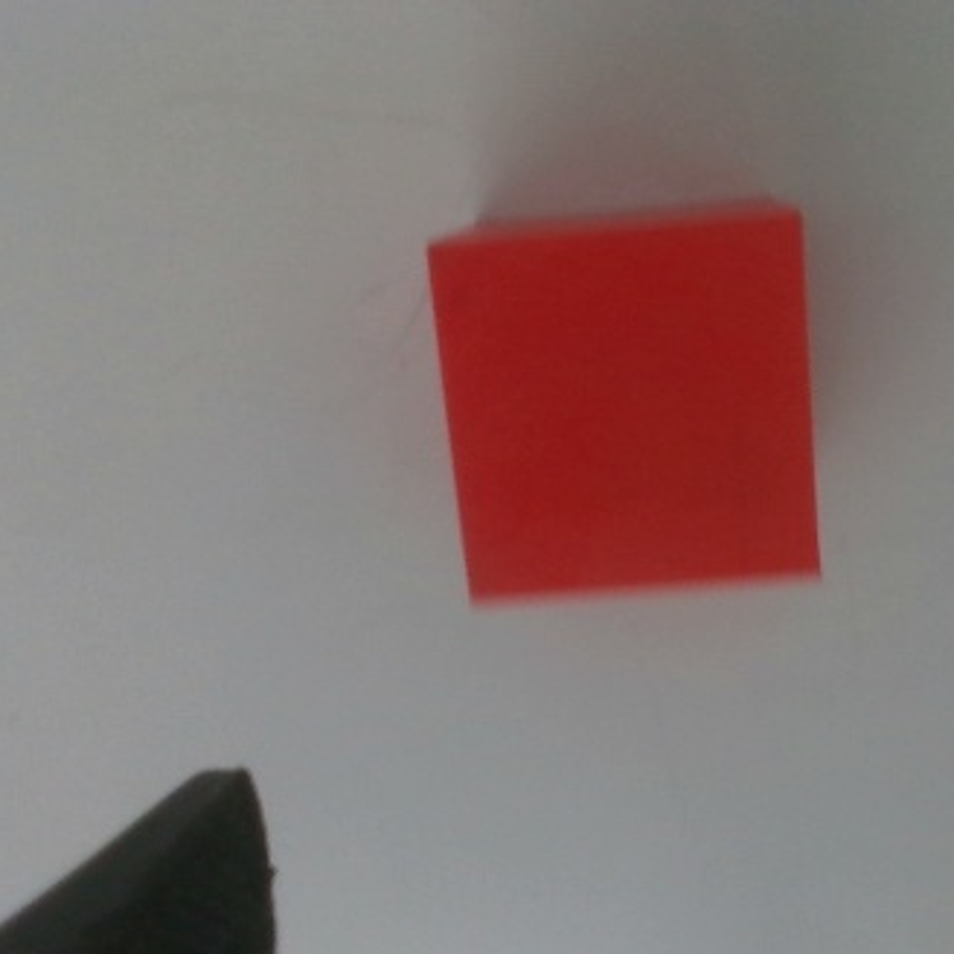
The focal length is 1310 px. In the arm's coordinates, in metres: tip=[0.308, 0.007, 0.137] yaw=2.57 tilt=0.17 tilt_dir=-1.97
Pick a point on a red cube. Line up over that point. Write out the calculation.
Red cube: pixel (629, 399)
Spot straight below the gripper: (686, 547)
Error right in the image ≈ -0.006 m
Error up in the image ≈ 0.034 m
Image right, in the arm's axes = (cos(yaw), sin(yaw)) = (cos(2.57), sin(2.57)) = (-0.841, 0.541)
Image up, in the arm's axes = (-sin(yaw), cos(yaw)) = (-0.541, -0.841)
Move = error right · image right + error up · image up = -0.006 · (-0.841, 0.541) + 0.034 · (-0.541, -0.841) = (-0.013, -0.032) m
Target = tip + move = (0.308, 0.007) + (-0.013, -0.032) = (0.295, -0.025) m
Length of the move = √((-0.013)² + (-0.032)²) = 0.035 m
Lined up before moving (within 0.02 m)? 0.035 ≥ 0.02, so no
